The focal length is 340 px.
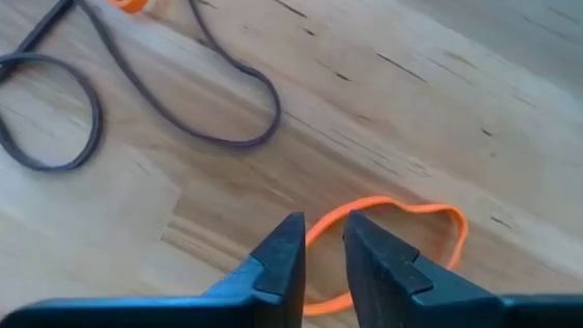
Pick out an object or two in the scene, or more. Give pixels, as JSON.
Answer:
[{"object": "orange band", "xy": [377, 201]}]

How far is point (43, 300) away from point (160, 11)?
0.12 metres

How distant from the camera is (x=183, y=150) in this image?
0.12 metres

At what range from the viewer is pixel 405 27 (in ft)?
0.39

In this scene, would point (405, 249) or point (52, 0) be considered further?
point (52, 0)

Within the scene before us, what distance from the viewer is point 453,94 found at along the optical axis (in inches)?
4.75

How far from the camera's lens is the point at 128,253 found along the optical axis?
0.12m

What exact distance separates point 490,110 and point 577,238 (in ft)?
0.19

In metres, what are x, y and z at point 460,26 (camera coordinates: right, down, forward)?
(0.060, -0.049, 0.119)

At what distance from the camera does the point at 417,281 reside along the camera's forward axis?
62 millimetres

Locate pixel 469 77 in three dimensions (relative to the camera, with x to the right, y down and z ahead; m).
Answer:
(0.064, -0.031, 0.120)

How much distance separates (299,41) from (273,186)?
5.3 cm

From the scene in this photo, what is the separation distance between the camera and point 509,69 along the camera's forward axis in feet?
0.39

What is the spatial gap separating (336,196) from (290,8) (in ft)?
0.23

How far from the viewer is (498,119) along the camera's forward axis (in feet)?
0.40

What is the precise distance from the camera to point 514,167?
12.2 cm

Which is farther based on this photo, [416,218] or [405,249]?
[416,218]
